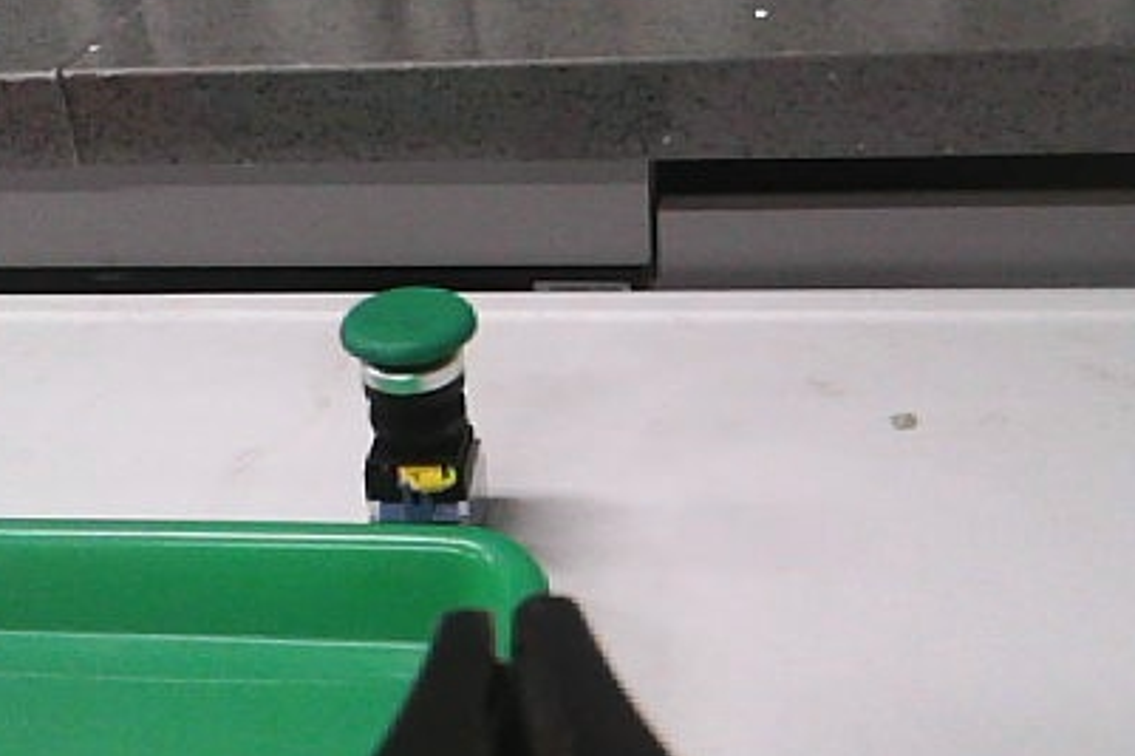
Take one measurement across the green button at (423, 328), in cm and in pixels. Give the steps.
True size ≈ 3.7 cm
Edges: (341, 328), (474, 328)
Size in pixels = 474 - 341 = 133 px
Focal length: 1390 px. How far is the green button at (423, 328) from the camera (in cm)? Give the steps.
Distance from the camera = focal length * true size / size in pixels = 1390 * 3.7 / 133 = 38.7 cm
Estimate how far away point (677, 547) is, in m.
0.414
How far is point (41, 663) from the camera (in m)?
0.388
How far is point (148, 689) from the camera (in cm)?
37.6
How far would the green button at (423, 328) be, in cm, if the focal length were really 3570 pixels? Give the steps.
Distance from the camera = focal length * true size / size in pixels = 3570 * 3.7 / 133 = 99.3 cm
